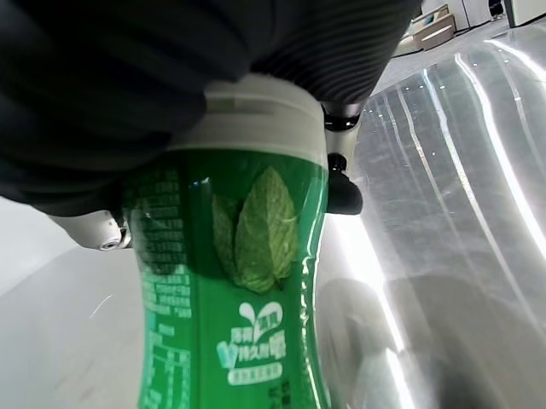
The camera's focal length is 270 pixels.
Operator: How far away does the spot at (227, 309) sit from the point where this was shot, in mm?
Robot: 65 mm.
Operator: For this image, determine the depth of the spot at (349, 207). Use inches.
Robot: 4.1 in.
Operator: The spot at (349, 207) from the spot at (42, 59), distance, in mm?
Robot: 96 mm.
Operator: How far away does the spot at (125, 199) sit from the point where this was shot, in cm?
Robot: 6.9 cm.
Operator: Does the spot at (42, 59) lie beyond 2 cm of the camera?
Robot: Yes.
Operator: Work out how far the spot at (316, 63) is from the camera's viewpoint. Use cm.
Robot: 7.4 cm.
